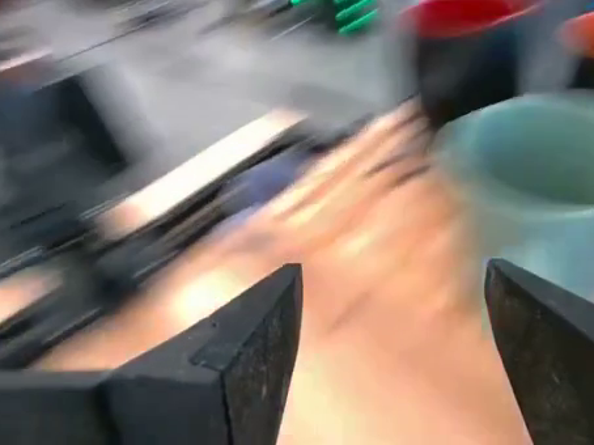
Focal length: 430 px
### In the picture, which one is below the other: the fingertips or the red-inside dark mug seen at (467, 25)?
The fingertips

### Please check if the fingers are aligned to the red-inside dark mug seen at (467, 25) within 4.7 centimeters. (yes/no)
No

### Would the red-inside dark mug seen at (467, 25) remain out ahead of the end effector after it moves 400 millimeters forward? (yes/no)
No

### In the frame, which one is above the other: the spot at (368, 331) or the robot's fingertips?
The robot's fingertips

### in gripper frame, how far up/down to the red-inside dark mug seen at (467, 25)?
Up by 7.3 centimeters

